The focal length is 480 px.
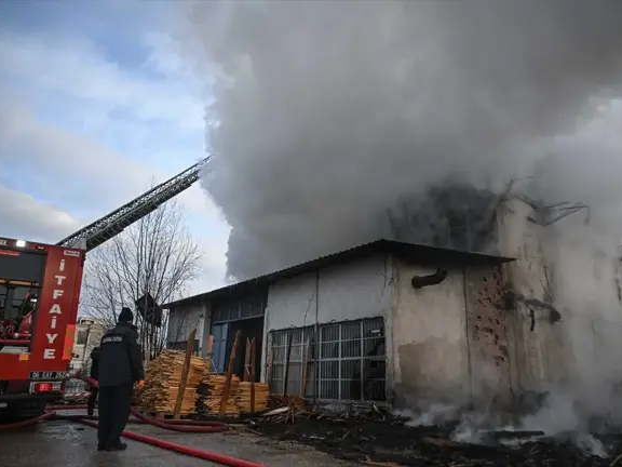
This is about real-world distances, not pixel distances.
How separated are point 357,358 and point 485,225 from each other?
4481 millimetres

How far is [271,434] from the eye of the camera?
7.18 metres

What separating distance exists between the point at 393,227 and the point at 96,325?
16231mm

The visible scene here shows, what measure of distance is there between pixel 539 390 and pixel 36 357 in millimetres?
10078

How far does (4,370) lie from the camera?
21.7 ft

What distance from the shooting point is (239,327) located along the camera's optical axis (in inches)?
571

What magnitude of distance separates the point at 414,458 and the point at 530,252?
8436 mm

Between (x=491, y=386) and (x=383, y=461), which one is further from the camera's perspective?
(x=491, y=386)

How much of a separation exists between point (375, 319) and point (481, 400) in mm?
2798

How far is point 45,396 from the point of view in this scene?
6.84 meters

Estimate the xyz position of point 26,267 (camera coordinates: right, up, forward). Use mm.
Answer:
(-4324, -517, 7263)

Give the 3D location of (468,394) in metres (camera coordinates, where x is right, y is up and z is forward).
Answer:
(3.15, -3.21, 9.57)

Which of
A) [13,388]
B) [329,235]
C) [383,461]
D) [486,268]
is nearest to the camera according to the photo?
[383,461]

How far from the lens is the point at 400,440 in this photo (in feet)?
20.7

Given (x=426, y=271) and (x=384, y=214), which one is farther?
(x=384, y=214)

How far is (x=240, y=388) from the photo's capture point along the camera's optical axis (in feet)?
31.5

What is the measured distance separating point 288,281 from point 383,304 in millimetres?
3445

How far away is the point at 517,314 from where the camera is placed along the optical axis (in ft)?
36.1

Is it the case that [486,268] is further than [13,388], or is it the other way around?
[486,268]

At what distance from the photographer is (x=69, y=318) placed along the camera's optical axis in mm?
7266

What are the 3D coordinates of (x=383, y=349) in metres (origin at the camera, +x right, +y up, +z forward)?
(1.39, -2.20, 9.07)

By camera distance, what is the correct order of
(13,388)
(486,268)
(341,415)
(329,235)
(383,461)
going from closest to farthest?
(383,461) → (13,388) → (341,415) → (486,268) → (329,235)

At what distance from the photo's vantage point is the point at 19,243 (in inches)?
285
